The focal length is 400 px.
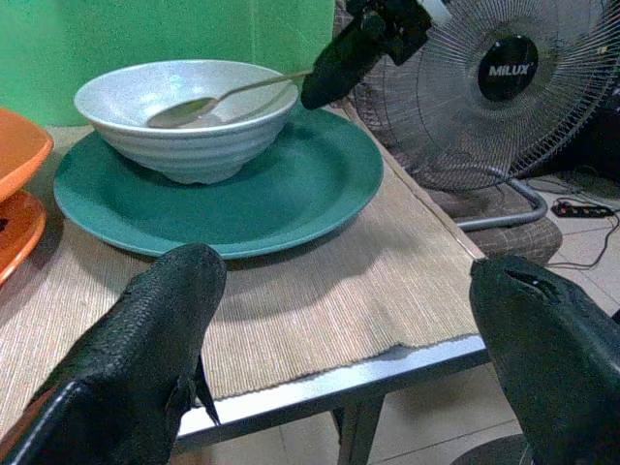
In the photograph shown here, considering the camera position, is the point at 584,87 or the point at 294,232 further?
the point at 584,87

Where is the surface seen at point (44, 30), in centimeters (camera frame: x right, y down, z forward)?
(-23.1, -17.3, 34.0)

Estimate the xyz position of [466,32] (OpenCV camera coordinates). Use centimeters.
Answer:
(22.9, -29.8, 59.1)

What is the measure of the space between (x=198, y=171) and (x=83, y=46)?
0.198m

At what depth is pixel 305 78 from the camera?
0.929 feet

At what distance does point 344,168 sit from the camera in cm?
29.8

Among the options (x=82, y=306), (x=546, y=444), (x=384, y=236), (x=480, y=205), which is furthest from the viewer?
(x=480, y=205)

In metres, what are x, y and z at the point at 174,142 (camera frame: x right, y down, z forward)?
(-0.081, -0.052, 0.232)

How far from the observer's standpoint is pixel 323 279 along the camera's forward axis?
0.234m

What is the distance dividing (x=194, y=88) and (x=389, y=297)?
253 millimetres

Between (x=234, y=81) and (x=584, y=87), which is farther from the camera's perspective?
(x=584, y=87)

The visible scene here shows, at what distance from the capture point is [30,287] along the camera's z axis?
0.722ft

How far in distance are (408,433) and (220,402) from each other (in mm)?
755

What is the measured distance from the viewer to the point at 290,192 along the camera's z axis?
293mm

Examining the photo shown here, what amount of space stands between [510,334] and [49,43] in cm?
42.2

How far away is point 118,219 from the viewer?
24.5 cm

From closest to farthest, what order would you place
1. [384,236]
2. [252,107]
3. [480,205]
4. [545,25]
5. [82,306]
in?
[82,306]
[384,236]
[252,107]
[545,25]
[480,205]

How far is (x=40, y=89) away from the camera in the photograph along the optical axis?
36.4cm

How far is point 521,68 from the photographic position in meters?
0.640

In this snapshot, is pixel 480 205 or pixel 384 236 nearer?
pixel 384 236

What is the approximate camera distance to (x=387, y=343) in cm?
20.6

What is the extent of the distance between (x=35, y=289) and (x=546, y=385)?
0.807 feet

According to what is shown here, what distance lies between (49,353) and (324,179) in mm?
198
